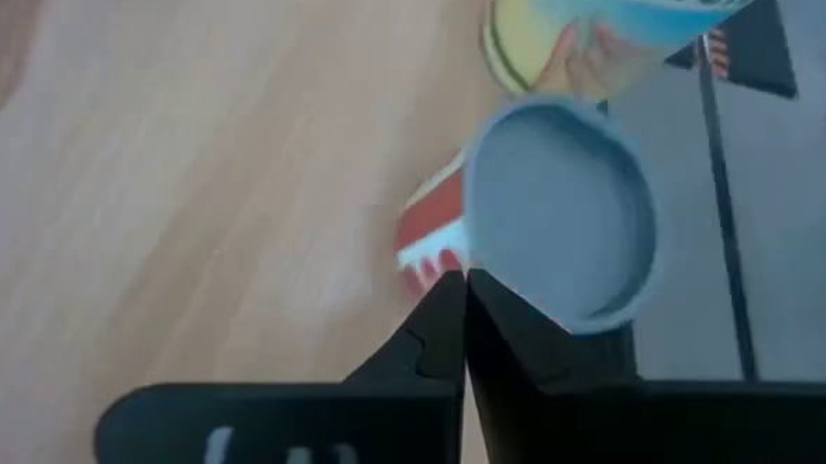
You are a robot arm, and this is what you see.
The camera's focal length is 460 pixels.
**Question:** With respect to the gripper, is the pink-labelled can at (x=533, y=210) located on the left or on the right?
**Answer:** right

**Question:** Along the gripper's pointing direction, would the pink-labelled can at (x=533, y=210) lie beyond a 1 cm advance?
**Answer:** yes

